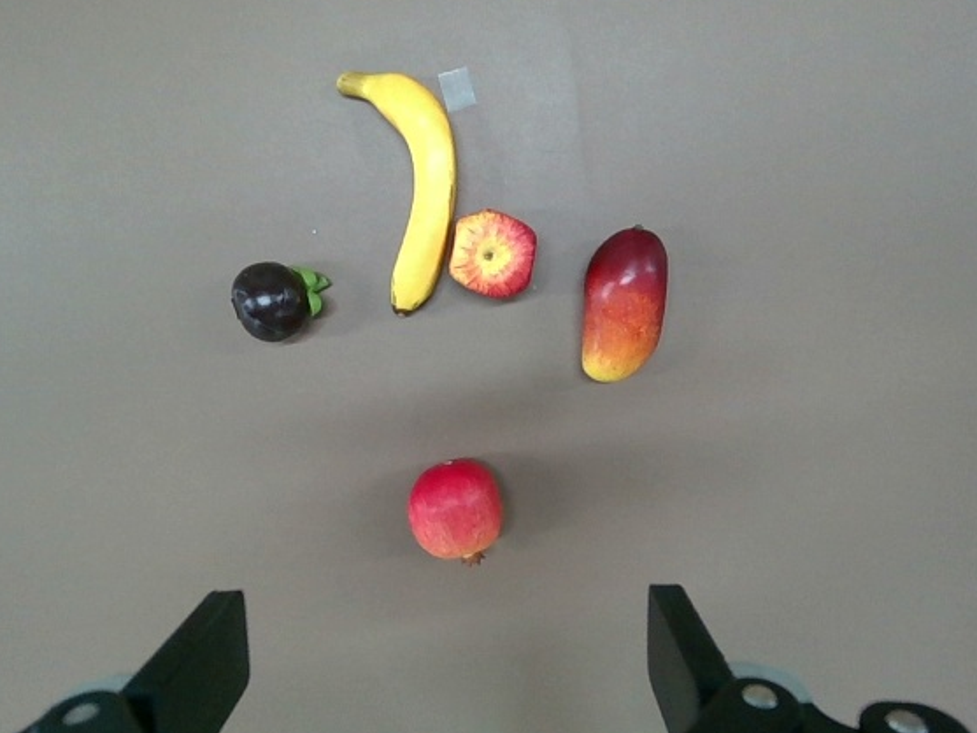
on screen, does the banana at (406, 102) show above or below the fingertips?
above

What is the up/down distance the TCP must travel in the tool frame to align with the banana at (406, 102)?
up by 21.4 centimetres

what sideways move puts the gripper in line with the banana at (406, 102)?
left by 5.7 centimetres

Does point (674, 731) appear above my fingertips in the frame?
no

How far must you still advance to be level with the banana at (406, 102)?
36.5 centimetres

